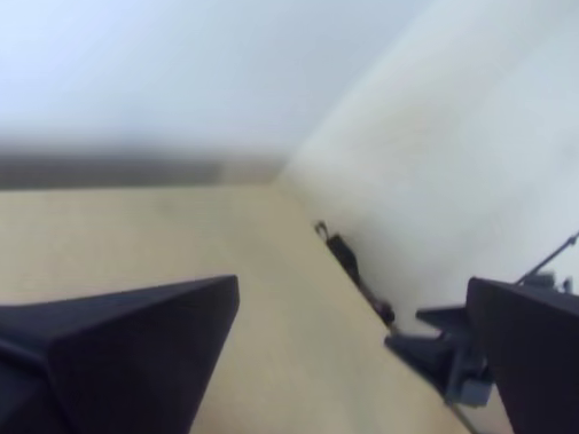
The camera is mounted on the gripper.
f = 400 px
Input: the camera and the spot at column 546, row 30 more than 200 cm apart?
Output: no
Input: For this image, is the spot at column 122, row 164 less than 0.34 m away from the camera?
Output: no
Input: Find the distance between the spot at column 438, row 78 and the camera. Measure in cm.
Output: Roughly 121.1 cm.
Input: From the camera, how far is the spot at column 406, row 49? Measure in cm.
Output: Close to 97.5 cm.
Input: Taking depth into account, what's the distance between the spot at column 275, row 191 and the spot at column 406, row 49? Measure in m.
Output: I'd say 0.564 m.
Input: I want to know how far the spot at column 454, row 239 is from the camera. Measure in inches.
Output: 68.6 in from the camera.
